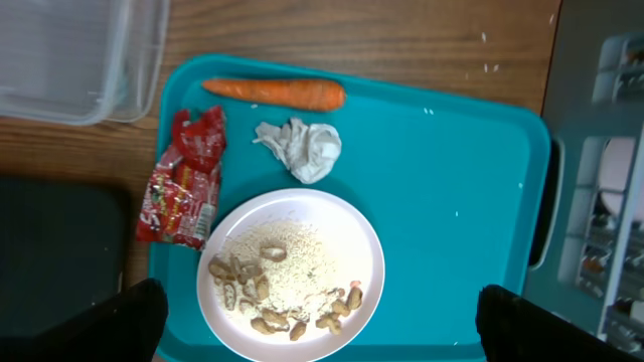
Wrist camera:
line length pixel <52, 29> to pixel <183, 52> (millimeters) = 105
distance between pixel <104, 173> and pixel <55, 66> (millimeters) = 98
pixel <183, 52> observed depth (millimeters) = 296
